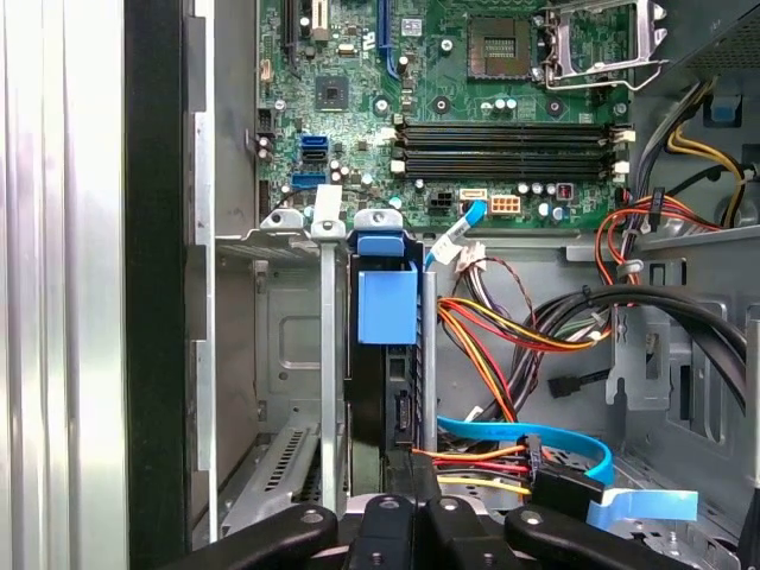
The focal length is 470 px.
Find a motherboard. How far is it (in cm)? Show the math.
Pixel: (416, 106)
Edge pixels: (258, 114), (626, 114)
Size in pixels = 626 - 258 = 368 px
Actual size ≈ 24.0 cm
Depth = focal length · actual size / size in pixels = 470 · 24.0 / 368 = 30.7 cm
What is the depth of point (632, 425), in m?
0.307
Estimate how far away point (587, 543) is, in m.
0.095
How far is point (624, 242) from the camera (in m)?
0.296
